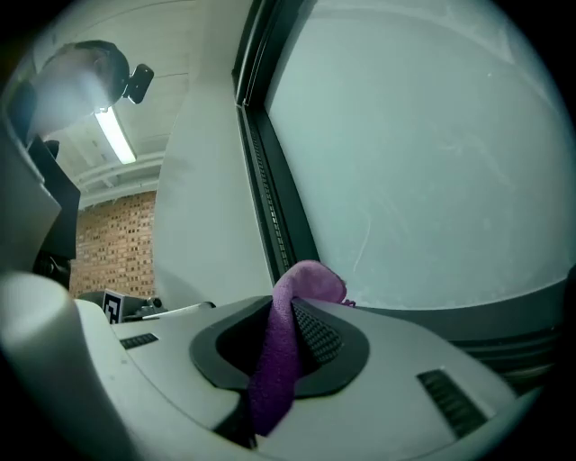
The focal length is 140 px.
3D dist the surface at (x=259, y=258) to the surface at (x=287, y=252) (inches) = 4
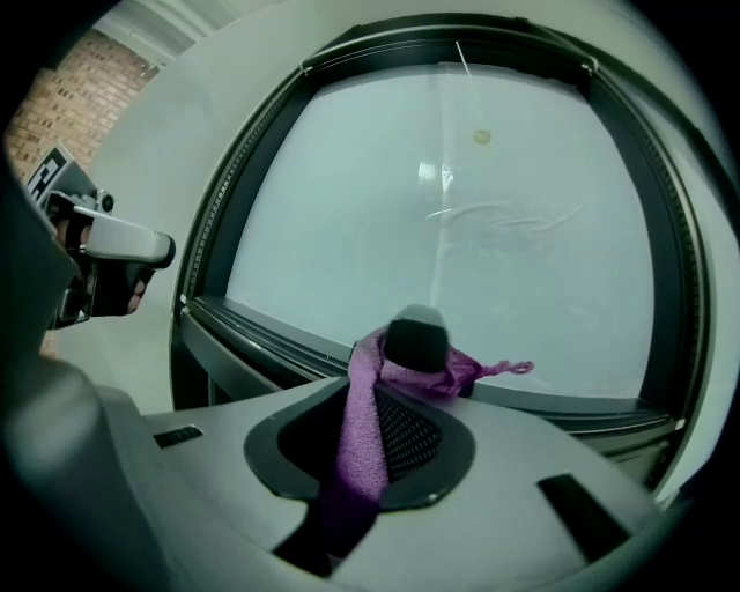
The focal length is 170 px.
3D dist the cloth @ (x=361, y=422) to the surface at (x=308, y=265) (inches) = 9
